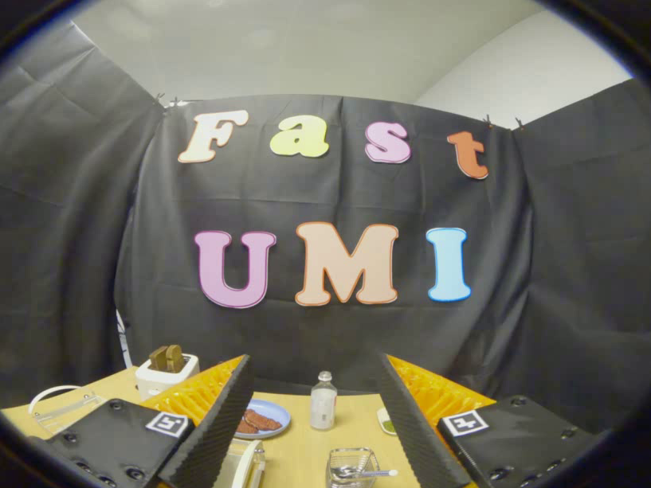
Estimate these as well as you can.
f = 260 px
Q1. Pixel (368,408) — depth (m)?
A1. 0.597 meters.

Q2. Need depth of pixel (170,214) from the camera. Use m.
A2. 0.903 meters.

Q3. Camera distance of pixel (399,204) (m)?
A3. 0.915 meters.

